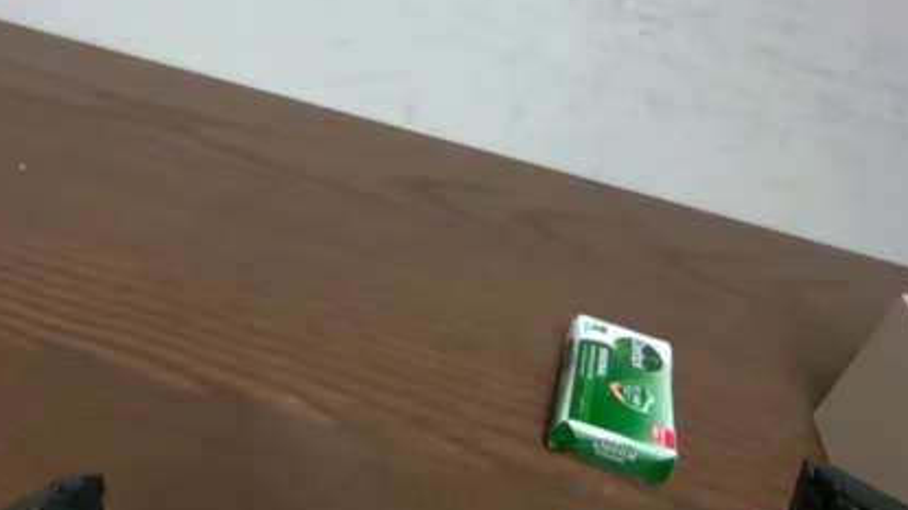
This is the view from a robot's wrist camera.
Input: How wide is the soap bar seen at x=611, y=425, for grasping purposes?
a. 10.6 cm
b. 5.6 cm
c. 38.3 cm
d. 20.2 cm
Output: b.
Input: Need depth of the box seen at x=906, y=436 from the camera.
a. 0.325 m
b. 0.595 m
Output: a.
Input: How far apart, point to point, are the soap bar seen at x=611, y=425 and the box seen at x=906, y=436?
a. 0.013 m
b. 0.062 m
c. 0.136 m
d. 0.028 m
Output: c.
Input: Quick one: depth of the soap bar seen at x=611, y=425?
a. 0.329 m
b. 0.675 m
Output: a.
